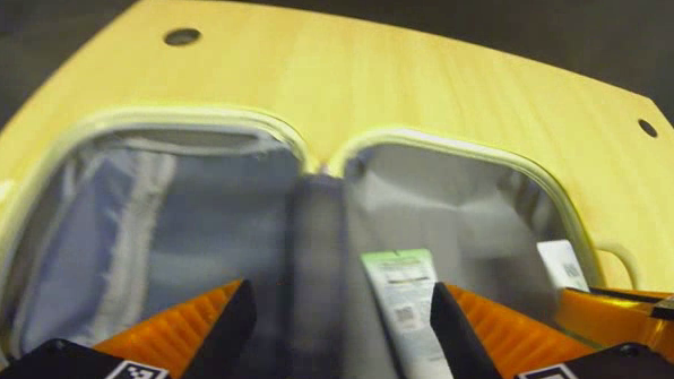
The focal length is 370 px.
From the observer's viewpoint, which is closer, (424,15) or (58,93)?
(58,93)

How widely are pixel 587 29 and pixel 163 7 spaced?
0.766 m

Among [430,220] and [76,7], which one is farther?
[76,7]

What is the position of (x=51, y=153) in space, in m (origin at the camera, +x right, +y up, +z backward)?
(-0.216, 0.020, -0.211)

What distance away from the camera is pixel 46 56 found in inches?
21.55

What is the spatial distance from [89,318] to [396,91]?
42.8 centimetres

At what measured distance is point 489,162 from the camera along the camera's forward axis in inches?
11.72

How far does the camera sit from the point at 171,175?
0.257m

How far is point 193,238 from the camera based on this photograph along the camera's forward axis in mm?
230

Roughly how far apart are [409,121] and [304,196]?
9.11 inches

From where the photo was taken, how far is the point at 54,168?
213 mm

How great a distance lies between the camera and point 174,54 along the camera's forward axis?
0.430 metres

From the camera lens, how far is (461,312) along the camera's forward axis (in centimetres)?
12.3

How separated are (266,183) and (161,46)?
1.136ft

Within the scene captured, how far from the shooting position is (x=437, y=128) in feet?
1.367

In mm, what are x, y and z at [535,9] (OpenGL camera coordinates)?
(331, 324, -461)

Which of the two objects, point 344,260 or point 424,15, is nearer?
point 344,260
